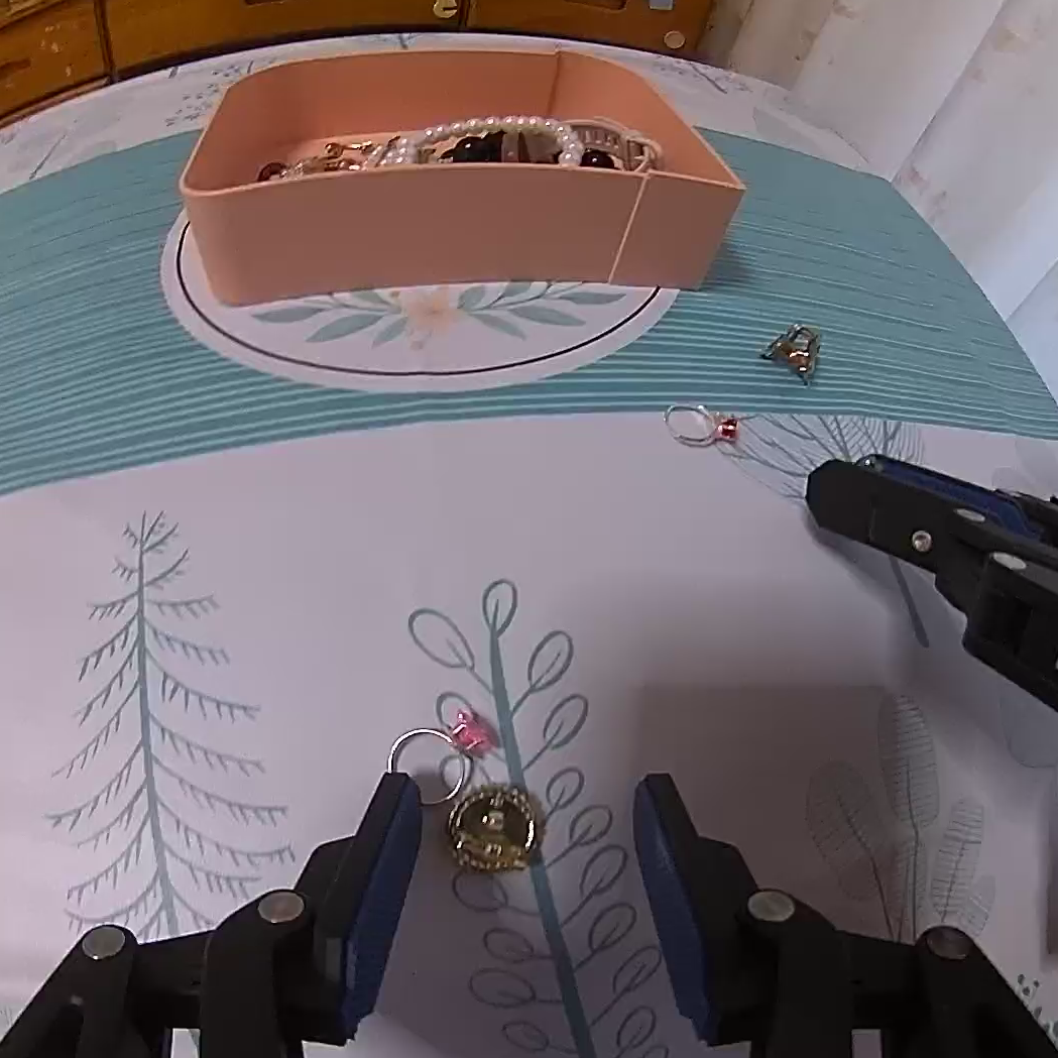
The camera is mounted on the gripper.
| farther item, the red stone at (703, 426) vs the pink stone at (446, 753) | red stone |
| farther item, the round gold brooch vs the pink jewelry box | pink jewelry box |
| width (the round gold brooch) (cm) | 2 |
